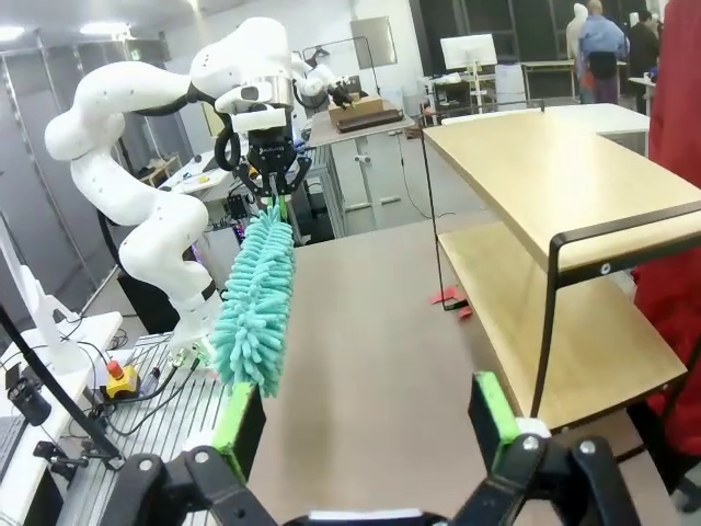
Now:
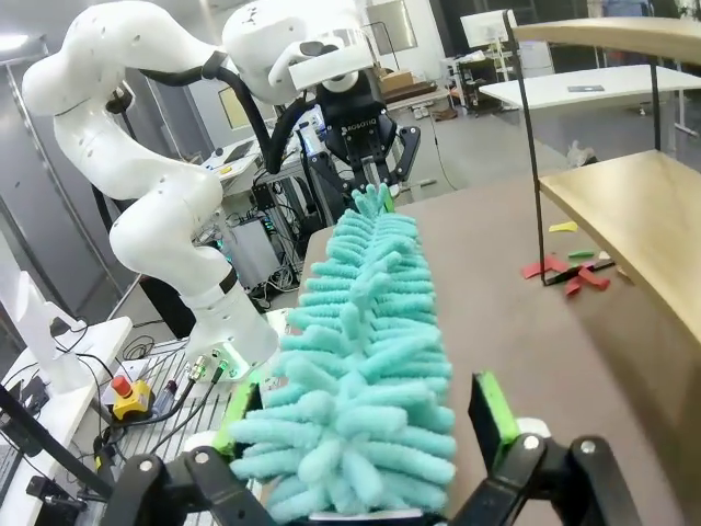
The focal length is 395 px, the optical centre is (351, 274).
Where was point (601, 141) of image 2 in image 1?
hidden
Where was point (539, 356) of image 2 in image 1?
[428, 361]
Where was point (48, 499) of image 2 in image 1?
[54, 459]
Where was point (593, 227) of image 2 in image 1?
[458, 277]
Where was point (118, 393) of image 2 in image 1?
[112, 376]
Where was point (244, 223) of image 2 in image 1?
[217, 229]
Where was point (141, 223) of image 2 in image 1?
[146, 243]
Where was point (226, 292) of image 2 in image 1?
[206, 299]
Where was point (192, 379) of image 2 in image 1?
[175, 367]
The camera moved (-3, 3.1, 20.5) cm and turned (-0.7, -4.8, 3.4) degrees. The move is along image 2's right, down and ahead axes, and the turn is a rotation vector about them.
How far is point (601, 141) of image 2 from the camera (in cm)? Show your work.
Same point in image 1: hidden, so can't triangulate
Depth ≈ 250.2 cm
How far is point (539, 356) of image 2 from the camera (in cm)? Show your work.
Same point in image 1: (428, 361)
Lens distortion: too large to triangulate
Depth ≈ 41.6 cm
